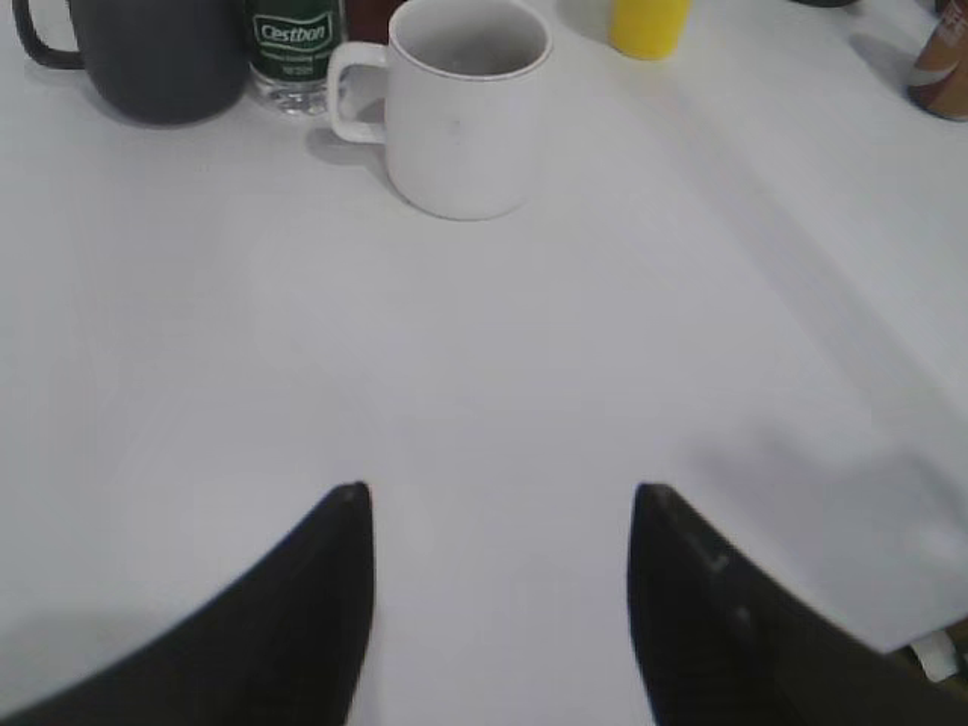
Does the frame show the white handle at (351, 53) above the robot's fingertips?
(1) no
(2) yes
(2) yes
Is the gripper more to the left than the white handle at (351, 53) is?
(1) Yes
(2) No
(2) No
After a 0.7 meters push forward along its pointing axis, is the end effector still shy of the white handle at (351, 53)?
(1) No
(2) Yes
(1) No
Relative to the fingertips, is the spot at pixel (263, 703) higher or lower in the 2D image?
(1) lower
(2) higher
(1) lower
